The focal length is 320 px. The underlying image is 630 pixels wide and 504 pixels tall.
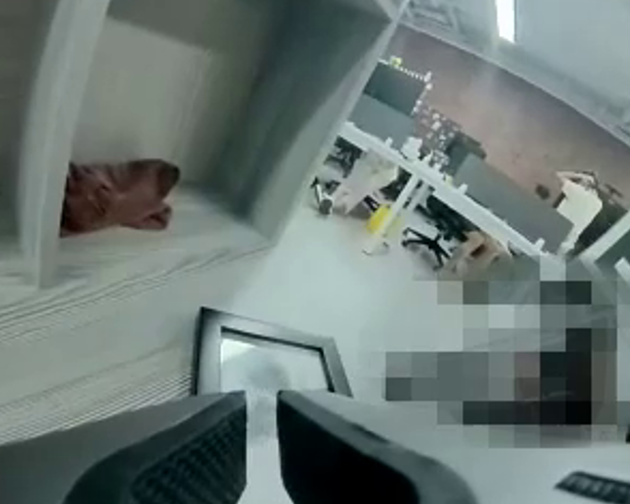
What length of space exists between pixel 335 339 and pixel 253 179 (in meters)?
0.216

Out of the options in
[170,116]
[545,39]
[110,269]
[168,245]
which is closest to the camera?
[110,269]

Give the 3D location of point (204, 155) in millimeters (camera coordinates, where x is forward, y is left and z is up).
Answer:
(380, 138, 122)

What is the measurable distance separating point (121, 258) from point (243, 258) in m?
0.123

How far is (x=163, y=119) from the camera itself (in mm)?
300

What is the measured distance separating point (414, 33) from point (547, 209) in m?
4.091

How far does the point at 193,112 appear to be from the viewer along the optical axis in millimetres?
325

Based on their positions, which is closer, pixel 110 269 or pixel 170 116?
pixel 110 269

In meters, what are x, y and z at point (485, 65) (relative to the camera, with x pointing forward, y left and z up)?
(4.108, -2.575, 2.662)

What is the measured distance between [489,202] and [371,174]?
1.155 metres

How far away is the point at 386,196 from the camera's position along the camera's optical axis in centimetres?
329.8

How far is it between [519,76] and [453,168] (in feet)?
10.436

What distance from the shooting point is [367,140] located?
2376 millimetres

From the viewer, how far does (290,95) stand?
1.119 feet

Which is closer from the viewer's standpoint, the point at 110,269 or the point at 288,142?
the point at 110,269

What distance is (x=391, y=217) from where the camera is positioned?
2.416m

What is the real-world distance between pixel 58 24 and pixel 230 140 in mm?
288

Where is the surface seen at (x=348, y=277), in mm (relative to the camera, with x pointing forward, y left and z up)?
(406, -42, -32)

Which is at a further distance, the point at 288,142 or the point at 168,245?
the point at 288,142

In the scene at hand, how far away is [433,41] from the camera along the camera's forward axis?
14.261 feet

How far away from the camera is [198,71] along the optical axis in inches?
11.57

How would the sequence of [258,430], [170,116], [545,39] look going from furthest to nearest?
[545,39] → [170,116] → [258,430]

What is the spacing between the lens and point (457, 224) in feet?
10.164
